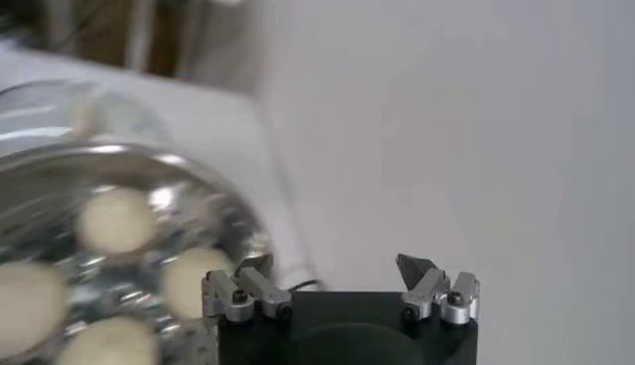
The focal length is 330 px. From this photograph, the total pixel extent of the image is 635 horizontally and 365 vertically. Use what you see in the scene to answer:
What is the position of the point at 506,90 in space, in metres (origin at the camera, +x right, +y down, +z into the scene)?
(0.198, -0.100, 0.345)

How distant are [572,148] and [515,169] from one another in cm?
5.2

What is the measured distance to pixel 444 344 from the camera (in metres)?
0.130

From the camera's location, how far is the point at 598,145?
276 mm

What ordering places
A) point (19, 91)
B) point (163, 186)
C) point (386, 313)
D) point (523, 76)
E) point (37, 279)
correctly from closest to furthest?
1. point (386, 313)
2. point (37, 279)
3. point (523, 76)
4. point (163, 186)
5. point (19, 91)

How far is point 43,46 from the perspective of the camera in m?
0.751

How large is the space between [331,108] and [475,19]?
0.289 m

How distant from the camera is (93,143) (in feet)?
1.144

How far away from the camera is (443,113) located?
41.2 cm

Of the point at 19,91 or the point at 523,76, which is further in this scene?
the point at 19,91

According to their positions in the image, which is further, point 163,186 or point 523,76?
point 163,186

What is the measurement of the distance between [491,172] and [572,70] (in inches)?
4.59

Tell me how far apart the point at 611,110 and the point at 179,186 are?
1.442 feet

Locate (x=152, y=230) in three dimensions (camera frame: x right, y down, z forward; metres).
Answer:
(-0.191, 0.053, 0.365)

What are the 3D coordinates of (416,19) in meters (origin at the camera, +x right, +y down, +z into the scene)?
(0.134, -0.233, 0.457)

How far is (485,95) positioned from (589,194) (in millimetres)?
146

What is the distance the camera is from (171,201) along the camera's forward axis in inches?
15.62

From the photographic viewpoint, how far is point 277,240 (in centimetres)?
64.6

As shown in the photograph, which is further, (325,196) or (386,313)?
(325,196)

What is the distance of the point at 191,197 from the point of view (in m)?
0.399

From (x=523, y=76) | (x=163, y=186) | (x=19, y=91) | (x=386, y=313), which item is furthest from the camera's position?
(x=19, y=91)

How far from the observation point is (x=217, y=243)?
0.391 m

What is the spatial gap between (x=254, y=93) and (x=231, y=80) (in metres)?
0.212
